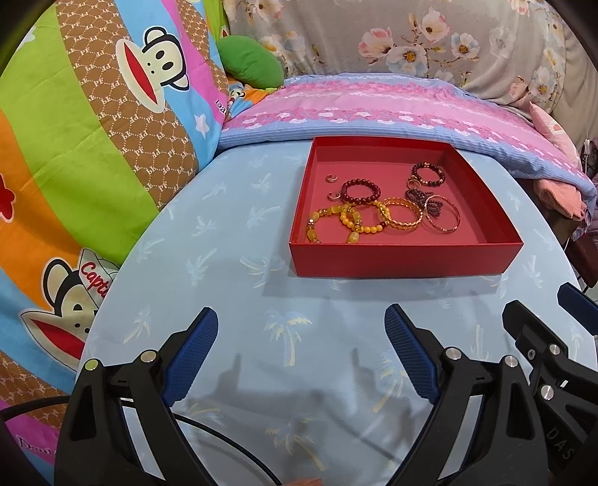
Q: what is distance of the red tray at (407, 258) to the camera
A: 18.3 centimetres
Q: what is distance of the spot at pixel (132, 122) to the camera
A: 25.9 centimetres
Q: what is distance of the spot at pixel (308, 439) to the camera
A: 12.2 centimetres
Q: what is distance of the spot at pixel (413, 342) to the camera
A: 7.9 centimetres
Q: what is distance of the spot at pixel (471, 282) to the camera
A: 18.8 centimetres
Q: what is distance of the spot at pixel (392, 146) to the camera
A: 33.3 centimetres
